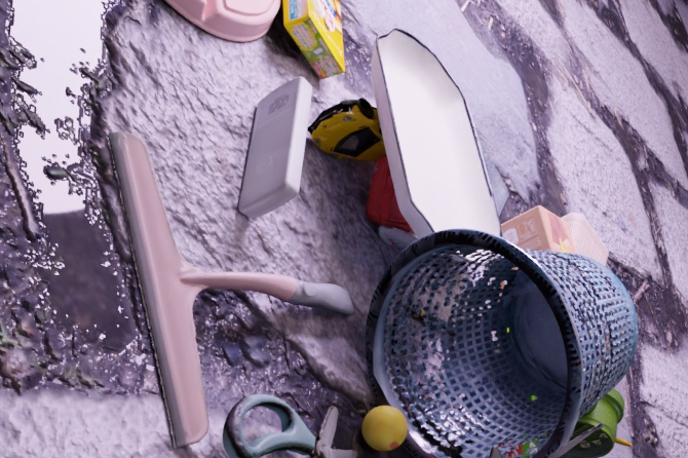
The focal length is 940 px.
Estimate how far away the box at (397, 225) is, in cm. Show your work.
Opposite edges: (367, 200), (504, 205)
Actual size across the line of sight ≈ 15.1 cm
Apparent size = sqrt((504 - 367)^2 + (205 - 200)^2) = 137 px
Distance from the camera = focal length * actual size / apparent size = 940 * 15.1 / 137 = 103.6 cm
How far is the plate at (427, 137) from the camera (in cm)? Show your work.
Opposite edges: (393, 29), (417, 240)
Actual size across the line of sight ≈ 21.5 cm
Apparent size = sqrt((417 - 393)^2 + (240 - 29)^2) = 212 px
Distance from the camera = focal length * actual size / apparent size = 940 * 21.5 / 212 = 95.3 cm
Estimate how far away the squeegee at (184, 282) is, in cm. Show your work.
Opposite edges: (130, 133), (196, 443)
Actual size across the line of sight ≈ 26.1 cm
Apparent size = sqrt((196 - 130)^2 + (443 - 133)^2) = 317 px
Distance from the camera = focal length * actual size / apparent size = 940 * 26.1 / 317 = 77.4 cm
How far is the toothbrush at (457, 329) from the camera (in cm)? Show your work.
Opposite edges: (409, 323), (497, 330)
Actual size across the line of sight ≈ 9.7 cm
Apparent size = sqrt((497 - 409)^2 + (330 - 323)^2) = 88 px
Distance from the camera = focal length * actual size / apparent size = 940 * 9.7 / 88 = 103.6 cm
